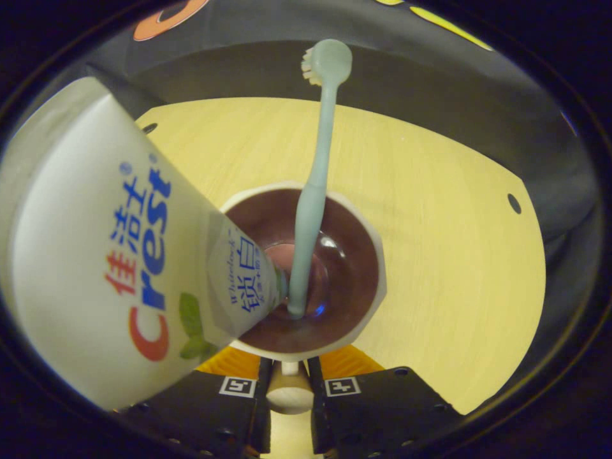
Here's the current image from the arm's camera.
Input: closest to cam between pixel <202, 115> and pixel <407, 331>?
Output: Pixel <407, 331>.
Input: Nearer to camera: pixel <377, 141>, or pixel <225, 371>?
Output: Pixel <225, 371>.
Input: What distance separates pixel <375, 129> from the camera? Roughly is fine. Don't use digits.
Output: Three hundred twenty millimetres.
